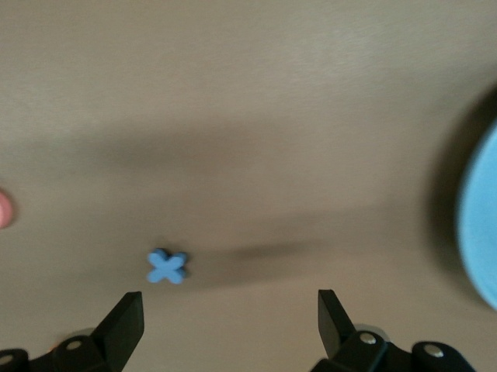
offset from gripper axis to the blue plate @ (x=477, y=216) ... Right: 16.1 centimeters / up: 3.6 centimeters.
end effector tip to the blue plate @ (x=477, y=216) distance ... 16.9 centimeters.
